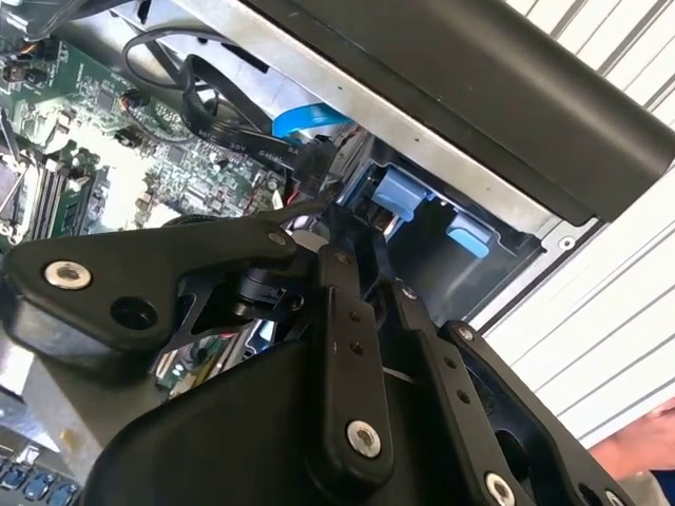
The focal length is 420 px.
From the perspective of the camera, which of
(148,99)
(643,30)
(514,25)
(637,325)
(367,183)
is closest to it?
(514,25)

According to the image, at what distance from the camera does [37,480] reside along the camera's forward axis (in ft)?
1.13

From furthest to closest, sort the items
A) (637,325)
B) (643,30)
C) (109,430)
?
1. (637,325)
2. (643,30)
3. (109,430)

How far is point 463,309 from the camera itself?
173 millimetres

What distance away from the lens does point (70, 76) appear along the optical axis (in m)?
0.29

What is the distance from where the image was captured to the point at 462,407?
3.20 inches

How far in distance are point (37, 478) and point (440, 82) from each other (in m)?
0.43

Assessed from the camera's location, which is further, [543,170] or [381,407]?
[543,170]

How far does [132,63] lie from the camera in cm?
29.1

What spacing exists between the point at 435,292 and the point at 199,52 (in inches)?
6.35

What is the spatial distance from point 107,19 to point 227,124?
0.24 m

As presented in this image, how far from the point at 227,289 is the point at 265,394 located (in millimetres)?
39

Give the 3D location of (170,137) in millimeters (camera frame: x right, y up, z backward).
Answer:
(-120, 82, -301)

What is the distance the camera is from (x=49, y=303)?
63mm

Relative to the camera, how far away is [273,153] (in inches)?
4.70

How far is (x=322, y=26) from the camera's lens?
0.386ft

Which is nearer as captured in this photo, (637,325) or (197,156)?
(197,156)

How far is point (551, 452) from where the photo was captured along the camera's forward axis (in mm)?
86

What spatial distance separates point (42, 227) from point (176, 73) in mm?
180

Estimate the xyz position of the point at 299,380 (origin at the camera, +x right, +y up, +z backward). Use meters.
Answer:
(-0.007, -0.025, -0.081)

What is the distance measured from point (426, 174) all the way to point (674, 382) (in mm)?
362

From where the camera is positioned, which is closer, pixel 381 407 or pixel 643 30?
pixel 381 407

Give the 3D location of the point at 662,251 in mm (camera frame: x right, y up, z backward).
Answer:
(237, 0, -300)
